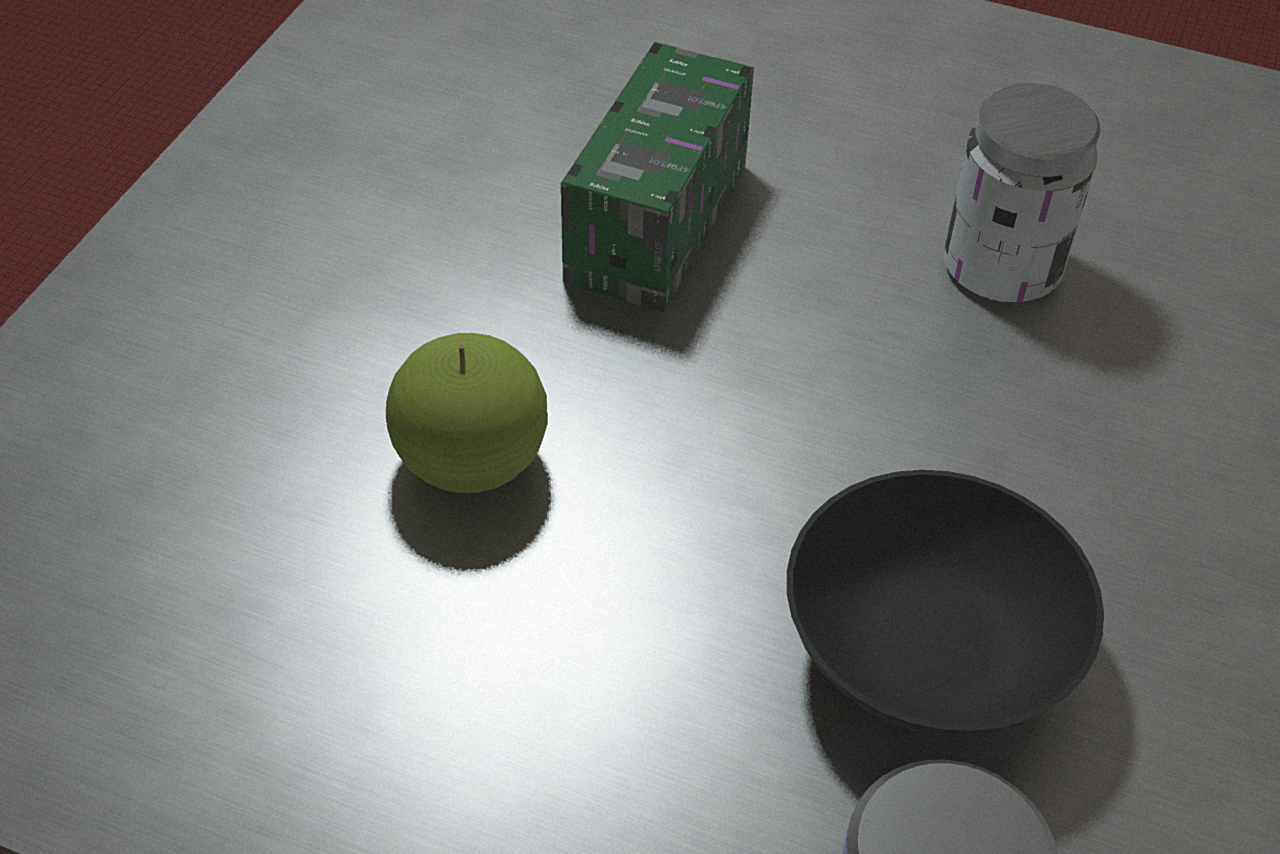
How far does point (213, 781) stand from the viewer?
2.317ft

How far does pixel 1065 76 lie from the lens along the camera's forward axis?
1.043 m

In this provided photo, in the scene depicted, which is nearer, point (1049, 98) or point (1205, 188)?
point (1049, 98)

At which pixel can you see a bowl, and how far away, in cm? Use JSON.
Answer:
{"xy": [944, 602], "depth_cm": 77.0}

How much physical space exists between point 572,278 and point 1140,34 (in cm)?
149.0

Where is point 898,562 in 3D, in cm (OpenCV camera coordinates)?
(12.3, 6.4, 78.0)

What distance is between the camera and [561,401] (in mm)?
853

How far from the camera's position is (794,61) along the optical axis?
1.047 meters

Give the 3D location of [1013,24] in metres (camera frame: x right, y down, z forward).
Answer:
(0.246, -0.265, 1.078)

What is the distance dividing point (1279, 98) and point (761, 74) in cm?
32.6

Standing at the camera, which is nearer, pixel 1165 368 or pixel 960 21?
pixel 1165 368

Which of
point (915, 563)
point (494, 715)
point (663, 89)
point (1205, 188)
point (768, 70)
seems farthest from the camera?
point (768, 70)

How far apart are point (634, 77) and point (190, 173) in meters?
0.270

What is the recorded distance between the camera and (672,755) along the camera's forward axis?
71.9cm

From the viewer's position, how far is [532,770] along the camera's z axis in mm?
713

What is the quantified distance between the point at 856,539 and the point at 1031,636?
0.299ft

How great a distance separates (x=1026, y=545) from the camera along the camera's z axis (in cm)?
76.7

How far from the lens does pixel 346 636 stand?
756mm
